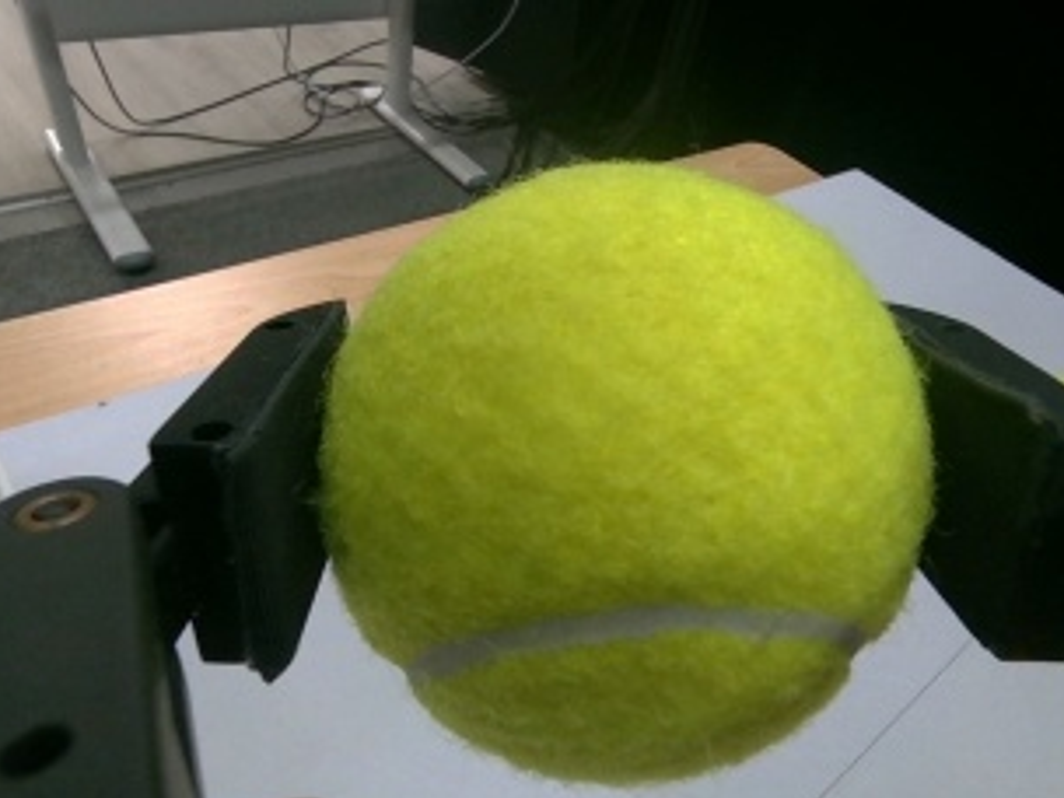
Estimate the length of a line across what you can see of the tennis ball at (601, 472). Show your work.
Real span ≈ 5.3 cm
Edges: (323, 472), (929, 472)
Apparent span = 929 − 323 = 606 px
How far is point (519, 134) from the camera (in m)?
2.140
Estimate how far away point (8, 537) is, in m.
0.066
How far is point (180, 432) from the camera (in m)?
0.072
